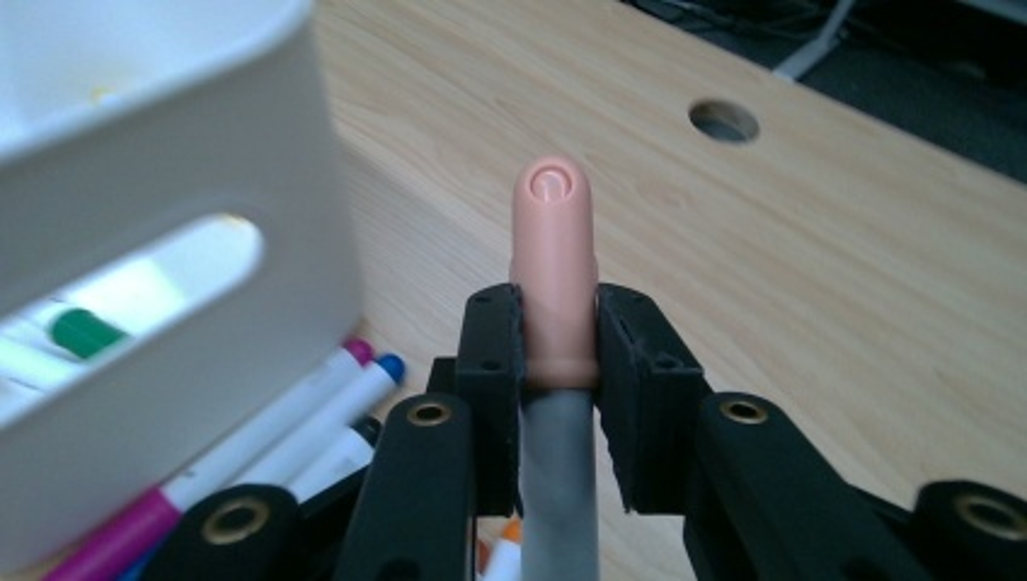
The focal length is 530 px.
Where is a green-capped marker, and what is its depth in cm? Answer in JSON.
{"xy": [83, 332], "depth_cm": 21.3}
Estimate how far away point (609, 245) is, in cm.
28.6
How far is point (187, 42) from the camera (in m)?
0.239
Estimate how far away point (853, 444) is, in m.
0.229
